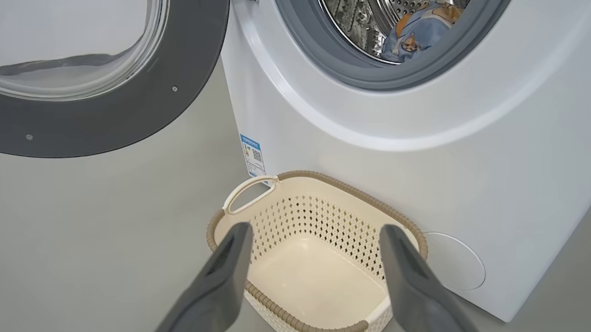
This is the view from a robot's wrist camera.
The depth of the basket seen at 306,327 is 312 mm.
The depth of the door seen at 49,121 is 428 mm.
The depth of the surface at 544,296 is 445 mm.
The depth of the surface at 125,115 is 471 mm.
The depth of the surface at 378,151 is 435 mm.
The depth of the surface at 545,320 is 419 mm.
